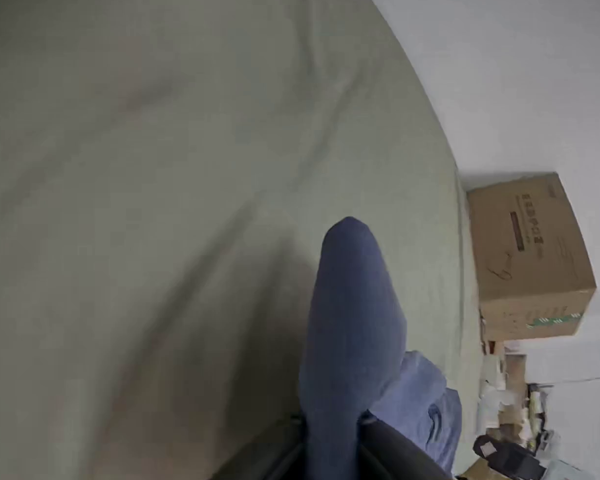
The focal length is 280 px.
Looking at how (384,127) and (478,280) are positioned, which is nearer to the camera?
(384,127)

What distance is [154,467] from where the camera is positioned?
6.6 cm

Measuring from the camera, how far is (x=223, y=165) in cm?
12.6

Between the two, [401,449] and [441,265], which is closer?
[401,449]

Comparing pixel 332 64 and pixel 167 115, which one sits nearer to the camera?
pixel 167 115

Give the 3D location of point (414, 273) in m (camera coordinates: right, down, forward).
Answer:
(0.131, 0.036, 0.299)

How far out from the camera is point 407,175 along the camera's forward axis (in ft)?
1.16

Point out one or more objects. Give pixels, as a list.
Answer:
- shirt [346, 328]

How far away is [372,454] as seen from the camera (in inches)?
2.41

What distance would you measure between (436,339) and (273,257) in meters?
0.30

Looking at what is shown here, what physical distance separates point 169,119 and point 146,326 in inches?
3.33

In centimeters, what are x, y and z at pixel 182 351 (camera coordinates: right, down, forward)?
(-4.4, 3.9, 9.1)

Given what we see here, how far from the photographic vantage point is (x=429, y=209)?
16.45 inches

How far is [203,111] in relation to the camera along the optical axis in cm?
12.2

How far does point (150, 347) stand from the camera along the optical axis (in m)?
0.08

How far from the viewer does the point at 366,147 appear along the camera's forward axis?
0.859ft

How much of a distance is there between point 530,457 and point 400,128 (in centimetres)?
53.1

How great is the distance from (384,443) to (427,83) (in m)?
1.11
